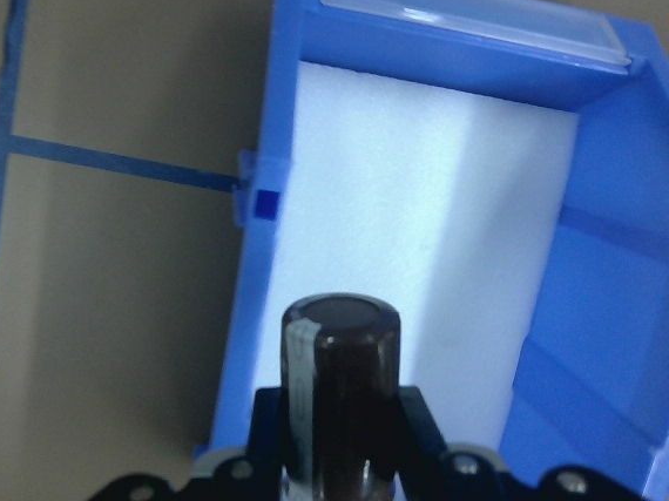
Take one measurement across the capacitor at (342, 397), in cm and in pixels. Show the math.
Real size ≈ 2.9 cm
Endpoints: (284, 397), (397, 397)
Size in pixels = 397 − 284 = 113 px
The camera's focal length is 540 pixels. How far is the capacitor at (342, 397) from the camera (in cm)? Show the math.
Depth = focal length × real size ÷ size in pixels = 540 × 2.9 ÷ 113 = 13.9 cm
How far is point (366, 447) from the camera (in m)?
0.133
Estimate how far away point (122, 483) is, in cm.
10.5
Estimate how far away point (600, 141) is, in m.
0.306
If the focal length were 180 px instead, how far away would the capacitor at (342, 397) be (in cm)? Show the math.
Depth = focal length × real size ÷ size in pixels = 180 × 2.9 ÷ 113 = 4.6 cm
